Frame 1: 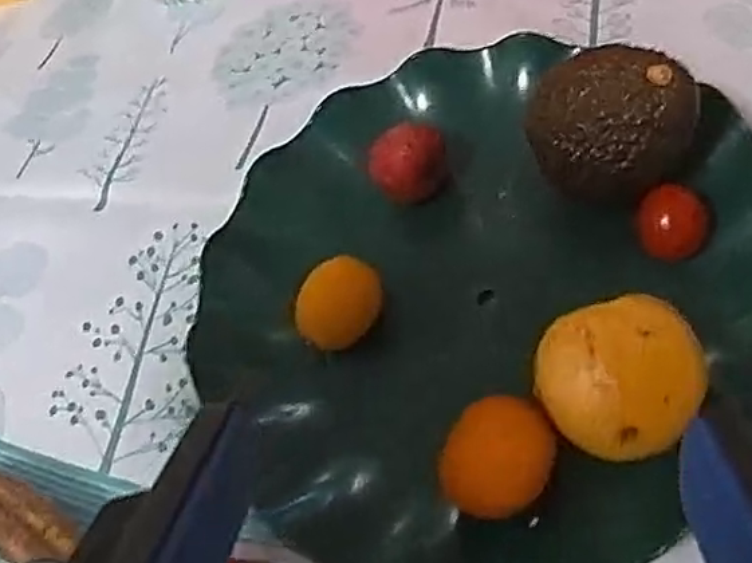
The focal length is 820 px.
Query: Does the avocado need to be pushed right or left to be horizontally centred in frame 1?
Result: left
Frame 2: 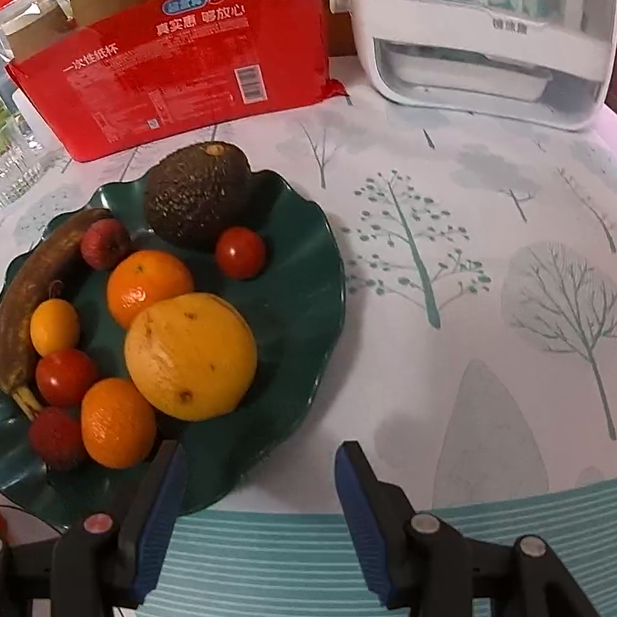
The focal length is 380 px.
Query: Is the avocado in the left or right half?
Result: left
